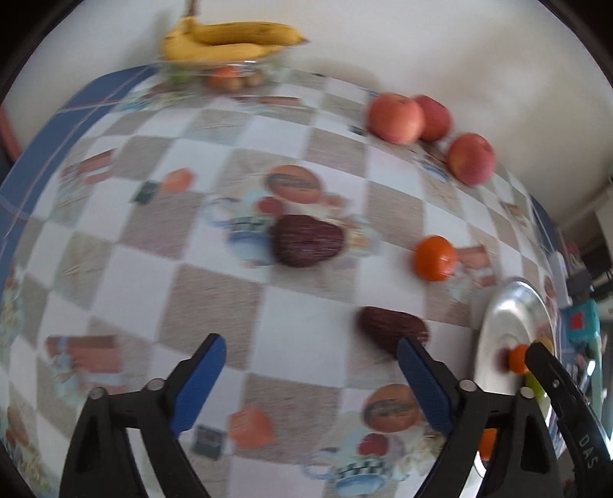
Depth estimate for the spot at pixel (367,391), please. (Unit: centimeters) 14.9 cm, roughly.
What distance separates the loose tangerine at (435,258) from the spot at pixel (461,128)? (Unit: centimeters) I'd say 36.6 cm.
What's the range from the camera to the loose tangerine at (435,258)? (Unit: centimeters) Roughly 16.7 cm.
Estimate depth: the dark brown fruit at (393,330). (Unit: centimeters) Estimated at 14.5 cm.
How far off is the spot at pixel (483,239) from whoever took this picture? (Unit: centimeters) 22.7 cm or so.
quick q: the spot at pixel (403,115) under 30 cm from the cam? yes
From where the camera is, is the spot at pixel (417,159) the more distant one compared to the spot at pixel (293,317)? yes
